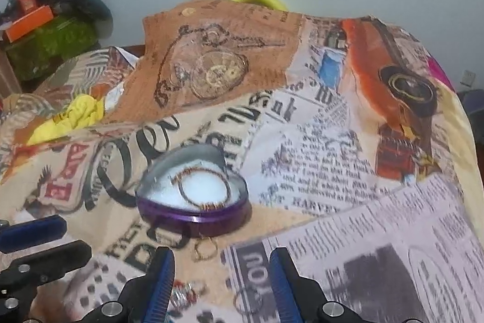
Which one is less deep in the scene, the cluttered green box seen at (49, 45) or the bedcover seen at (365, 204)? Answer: The bedcover.
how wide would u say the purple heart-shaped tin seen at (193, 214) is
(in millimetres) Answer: roughly 97mm
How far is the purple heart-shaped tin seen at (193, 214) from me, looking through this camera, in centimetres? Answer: About 23.1cm from the camera.
